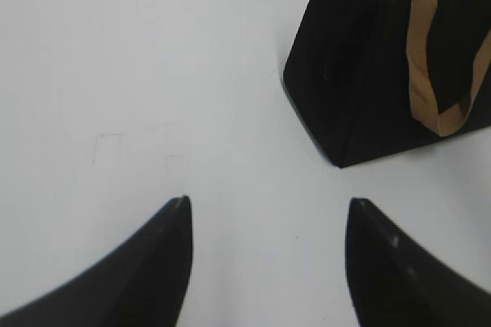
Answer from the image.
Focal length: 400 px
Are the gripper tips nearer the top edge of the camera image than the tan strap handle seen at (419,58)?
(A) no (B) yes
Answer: A
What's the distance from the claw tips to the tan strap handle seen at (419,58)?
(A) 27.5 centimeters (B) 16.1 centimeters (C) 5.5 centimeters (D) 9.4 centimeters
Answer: A
